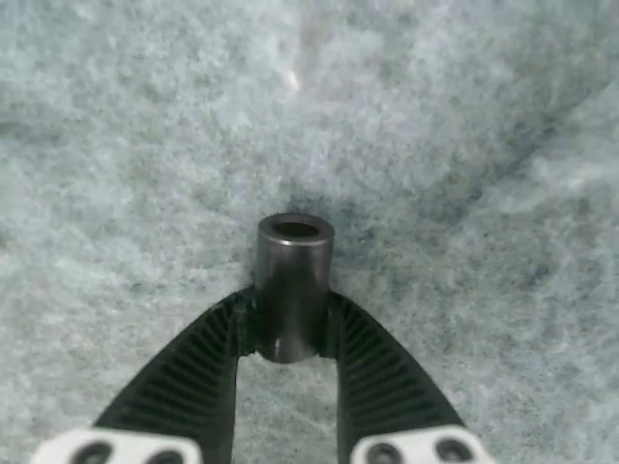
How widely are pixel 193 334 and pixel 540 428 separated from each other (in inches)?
4.48

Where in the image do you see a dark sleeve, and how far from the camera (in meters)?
[295, 280], 0.103 meters

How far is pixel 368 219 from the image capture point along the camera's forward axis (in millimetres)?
119

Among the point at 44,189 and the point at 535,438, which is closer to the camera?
the point at 44,189

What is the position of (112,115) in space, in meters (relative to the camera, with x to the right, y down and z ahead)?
(-0.051, -0.029, 0.109)

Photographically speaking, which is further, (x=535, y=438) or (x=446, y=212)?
(x=535, y=438)

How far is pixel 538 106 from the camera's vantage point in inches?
4.42

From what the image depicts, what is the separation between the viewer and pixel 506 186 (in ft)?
0.386

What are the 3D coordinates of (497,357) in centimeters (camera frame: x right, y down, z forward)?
(5.4, 3.7, 13.2)

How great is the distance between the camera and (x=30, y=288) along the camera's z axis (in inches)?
4.71

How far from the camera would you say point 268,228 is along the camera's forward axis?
0.103 m

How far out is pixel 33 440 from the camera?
0.133 m

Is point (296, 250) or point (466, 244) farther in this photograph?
point (466, 244)

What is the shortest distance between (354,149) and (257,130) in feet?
0.083

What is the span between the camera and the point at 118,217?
11.5 centimetres

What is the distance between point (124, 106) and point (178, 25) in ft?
0.078

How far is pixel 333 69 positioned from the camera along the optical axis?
0.108 m
